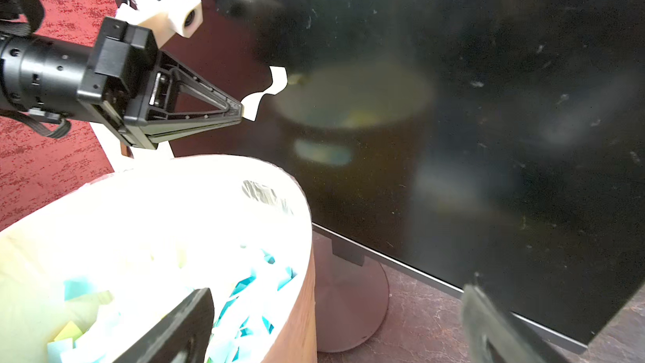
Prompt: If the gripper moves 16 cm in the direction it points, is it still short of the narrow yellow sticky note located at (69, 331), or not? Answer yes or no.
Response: no

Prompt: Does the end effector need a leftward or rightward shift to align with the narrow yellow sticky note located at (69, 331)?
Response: Left, I think.

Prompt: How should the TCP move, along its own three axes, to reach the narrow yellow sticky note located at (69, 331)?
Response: It's 25.4 cm to the left, 16.8 cm down and 9.1 cm forward.

